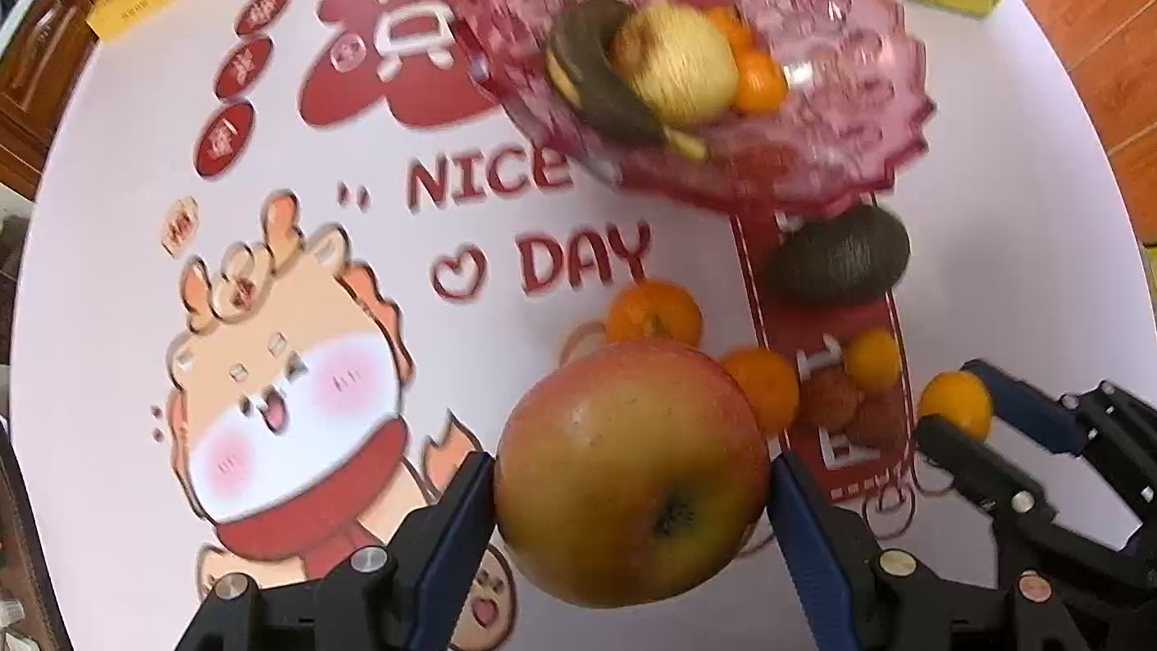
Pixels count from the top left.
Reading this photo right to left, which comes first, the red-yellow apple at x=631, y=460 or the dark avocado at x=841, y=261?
the dark avocado
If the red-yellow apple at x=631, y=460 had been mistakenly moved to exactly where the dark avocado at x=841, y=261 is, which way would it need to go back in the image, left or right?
left
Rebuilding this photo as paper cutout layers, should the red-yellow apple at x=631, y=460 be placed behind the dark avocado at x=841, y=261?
no
